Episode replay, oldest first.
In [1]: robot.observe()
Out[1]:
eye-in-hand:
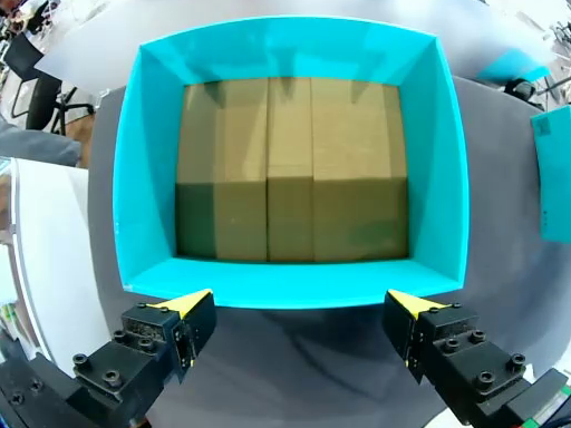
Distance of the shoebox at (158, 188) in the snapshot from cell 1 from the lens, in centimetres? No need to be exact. I'd estimate 29 centimetres.
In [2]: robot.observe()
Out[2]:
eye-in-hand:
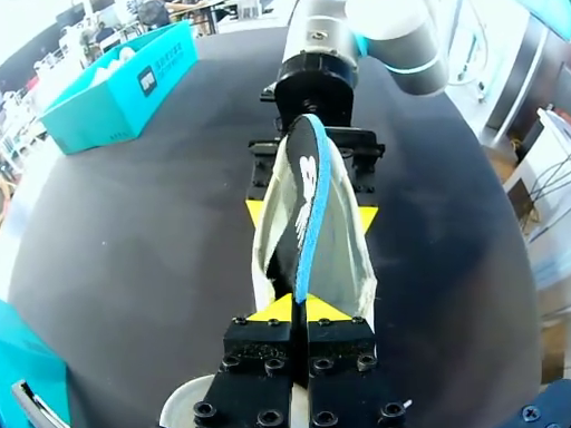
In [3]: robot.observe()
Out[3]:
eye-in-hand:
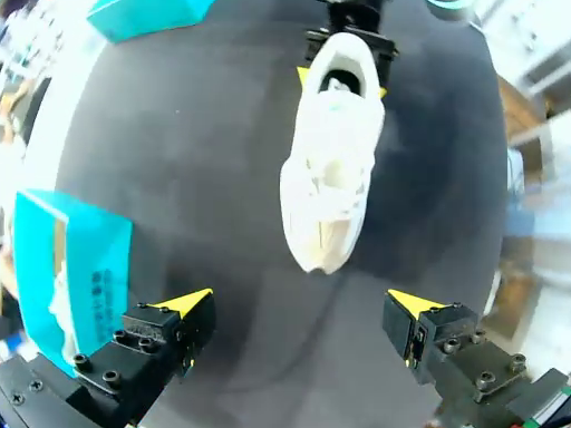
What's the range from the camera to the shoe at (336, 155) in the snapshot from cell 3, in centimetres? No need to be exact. Its depth is about 22 centimetres.
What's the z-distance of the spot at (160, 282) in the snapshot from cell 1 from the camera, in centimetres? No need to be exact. It's about 23 centimetres away.
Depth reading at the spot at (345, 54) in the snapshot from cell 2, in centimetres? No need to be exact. Its depth is about 22 centimetres.
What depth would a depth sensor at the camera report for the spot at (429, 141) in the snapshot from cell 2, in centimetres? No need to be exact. I'd say 31 centimetres.
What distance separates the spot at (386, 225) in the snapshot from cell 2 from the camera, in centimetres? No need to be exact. Somewhere near 25 centimetres.
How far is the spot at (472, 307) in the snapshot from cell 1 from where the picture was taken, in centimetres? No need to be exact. Its depth is about 33 centimetres.
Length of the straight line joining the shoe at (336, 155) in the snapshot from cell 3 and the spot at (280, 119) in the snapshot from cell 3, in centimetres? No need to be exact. I get 14 centimetres.
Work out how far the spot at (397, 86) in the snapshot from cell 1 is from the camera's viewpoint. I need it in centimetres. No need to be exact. The camera is 31 centimetres from the spot at (397, 86) in the snapshot from cell 1.
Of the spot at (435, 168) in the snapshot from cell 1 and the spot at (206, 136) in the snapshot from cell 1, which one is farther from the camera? The spot at (206, 136) in the snapshot from cell 1 is more distant.
